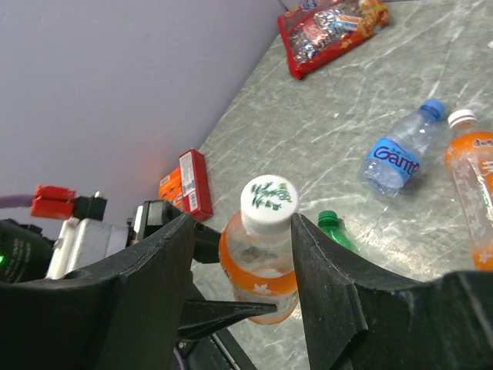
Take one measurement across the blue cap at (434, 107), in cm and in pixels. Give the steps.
Actual span ≈ 3.1 cm
Opposite edges: (425, 102), (444, 114)
Apparent span = sqrt((444 - 425)^2 + (114 - 102)^2) = 22 px
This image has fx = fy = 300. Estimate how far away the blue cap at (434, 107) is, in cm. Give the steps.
Depth = focal length * actual span / apparent span = 300 * 3.1 / 22 = 42.3 cm
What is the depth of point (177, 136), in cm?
79.2
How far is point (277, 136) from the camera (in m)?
0.65
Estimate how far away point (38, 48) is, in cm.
55.9
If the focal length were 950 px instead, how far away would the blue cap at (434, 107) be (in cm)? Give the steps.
Depth = focal length * actual span / apparent span = 950 * 3.1 / 22 = 133.9 cm
